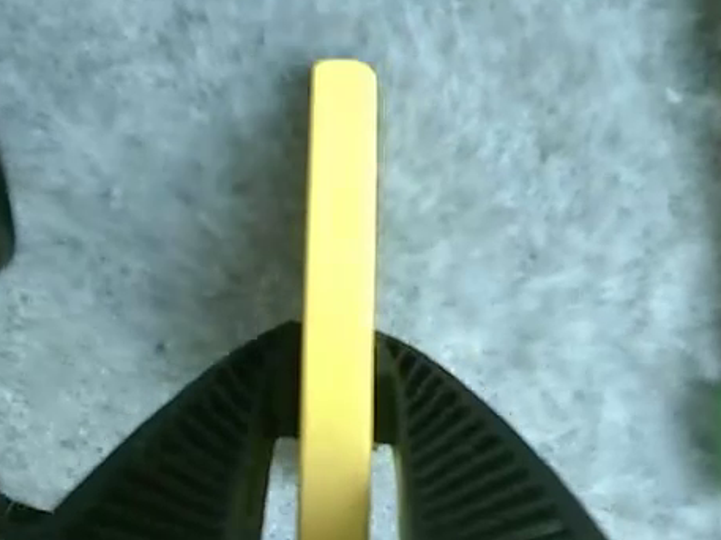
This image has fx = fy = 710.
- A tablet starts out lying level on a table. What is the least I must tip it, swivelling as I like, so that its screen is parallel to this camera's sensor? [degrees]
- 36 deg
